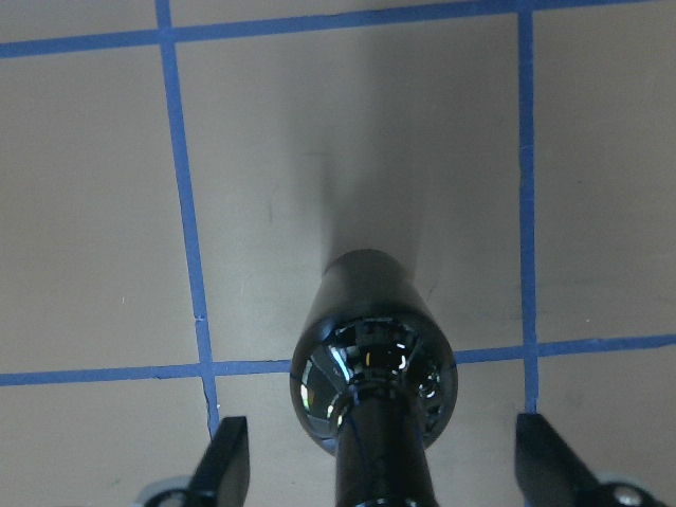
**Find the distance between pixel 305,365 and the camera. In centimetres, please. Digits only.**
19.8

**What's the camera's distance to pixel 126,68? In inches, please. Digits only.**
13.2

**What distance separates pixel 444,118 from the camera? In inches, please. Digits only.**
13.1

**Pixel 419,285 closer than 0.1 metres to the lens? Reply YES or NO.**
NO

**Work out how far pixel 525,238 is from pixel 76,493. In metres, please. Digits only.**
0.401

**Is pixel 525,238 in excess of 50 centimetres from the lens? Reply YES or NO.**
NO

